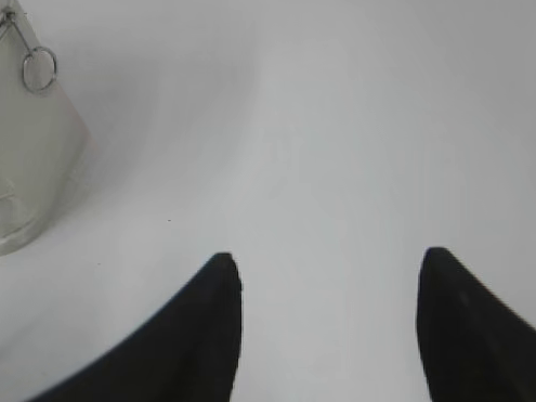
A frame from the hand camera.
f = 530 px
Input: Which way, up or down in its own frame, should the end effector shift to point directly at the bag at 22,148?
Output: Down.
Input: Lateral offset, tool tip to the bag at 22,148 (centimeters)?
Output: Left by 20.2 centimeters.
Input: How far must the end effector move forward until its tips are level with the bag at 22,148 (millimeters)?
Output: ~239 millimeters.
